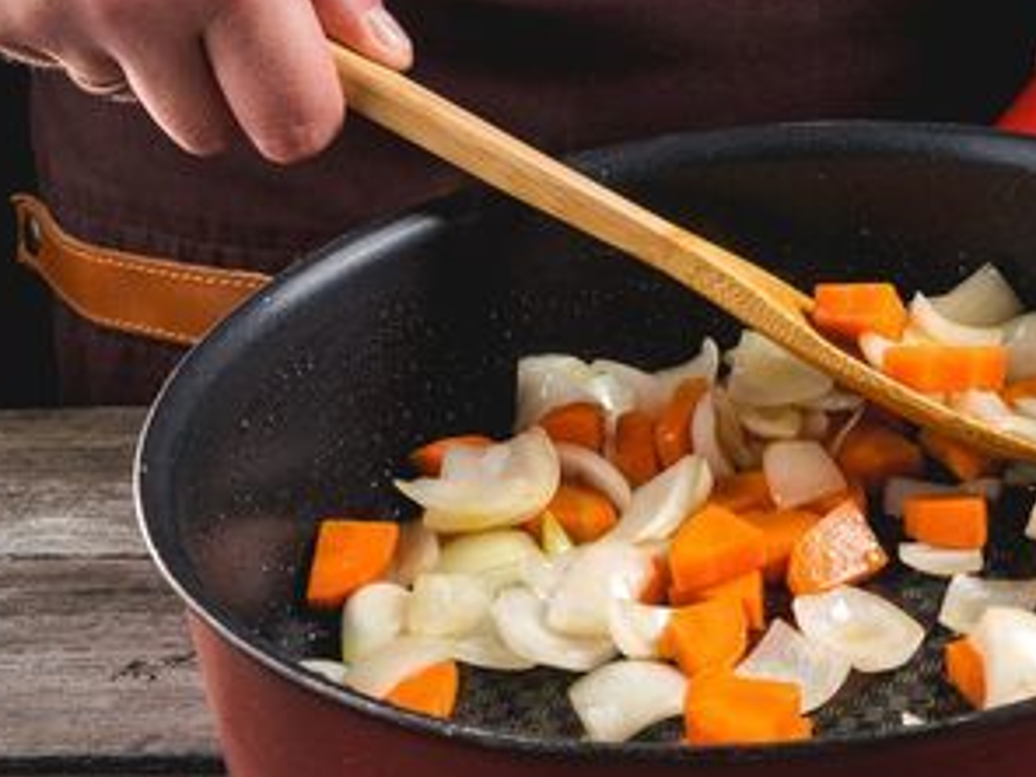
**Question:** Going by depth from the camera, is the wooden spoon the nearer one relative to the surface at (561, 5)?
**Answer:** yes

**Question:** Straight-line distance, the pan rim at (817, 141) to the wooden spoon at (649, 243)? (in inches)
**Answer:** 2.4

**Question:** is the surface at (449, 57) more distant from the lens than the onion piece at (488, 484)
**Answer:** yes

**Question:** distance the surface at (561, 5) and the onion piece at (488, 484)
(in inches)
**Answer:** 6.6

